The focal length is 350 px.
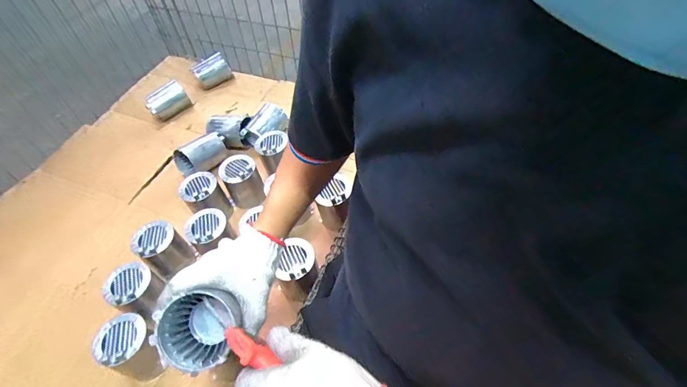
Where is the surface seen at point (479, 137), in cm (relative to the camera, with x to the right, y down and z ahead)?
(8.1, -3.4, 21.0)

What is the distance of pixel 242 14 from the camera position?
1.15 metres

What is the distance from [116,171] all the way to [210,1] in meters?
0.62

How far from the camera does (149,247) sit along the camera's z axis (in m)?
0.71

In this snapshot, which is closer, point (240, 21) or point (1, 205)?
point (1, 205)

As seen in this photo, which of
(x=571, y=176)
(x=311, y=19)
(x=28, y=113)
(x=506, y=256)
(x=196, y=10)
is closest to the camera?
(x=571, y=176)

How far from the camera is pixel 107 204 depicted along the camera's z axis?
95.5cm

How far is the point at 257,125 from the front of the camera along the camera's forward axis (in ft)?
3.29

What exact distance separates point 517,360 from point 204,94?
4.251ft

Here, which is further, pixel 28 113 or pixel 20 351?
pixel 28 113

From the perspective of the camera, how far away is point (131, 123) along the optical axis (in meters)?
1.16

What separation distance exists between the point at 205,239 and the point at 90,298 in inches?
12.66

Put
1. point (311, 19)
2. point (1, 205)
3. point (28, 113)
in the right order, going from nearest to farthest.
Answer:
point (311, 19) → point (1, 205) → point (28, 113)

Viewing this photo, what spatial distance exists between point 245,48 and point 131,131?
47.3 cm

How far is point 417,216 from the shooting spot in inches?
10.31

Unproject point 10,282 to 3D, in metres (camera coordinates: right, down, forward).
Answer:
(-0.720, 0.193, 0.759)

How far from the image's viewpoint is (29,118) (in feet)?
3.67

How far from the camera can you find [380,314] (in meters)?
0.31

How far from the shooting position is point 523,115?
192mm

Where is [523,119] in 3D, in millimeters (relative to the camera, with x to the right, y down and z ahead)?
(99, -41, 193)

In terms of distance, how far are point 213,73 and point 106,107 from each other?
1.369 feet

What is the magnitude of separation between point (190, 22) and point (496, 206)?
1.43 metres

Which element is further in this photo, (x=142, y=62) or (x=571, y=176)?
(x=142, y=62)
